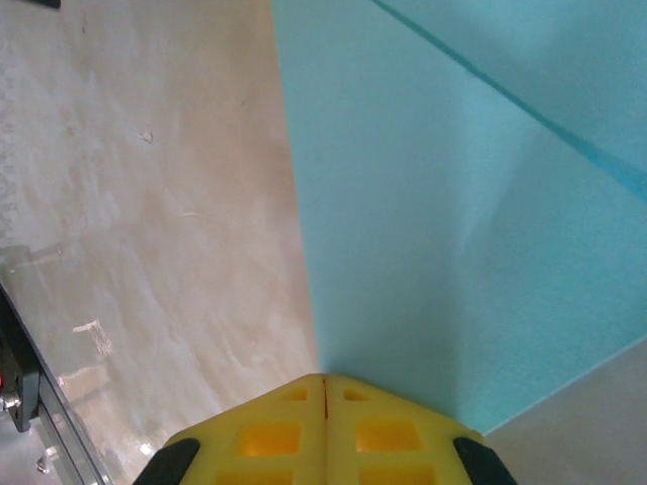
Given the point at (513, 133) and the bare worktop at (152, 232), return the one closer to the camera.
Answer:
The point at (513, 133)
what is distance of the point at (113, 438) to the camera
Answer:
7.4 in
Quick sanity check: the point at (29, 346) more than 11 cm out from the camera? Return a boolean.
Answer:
True
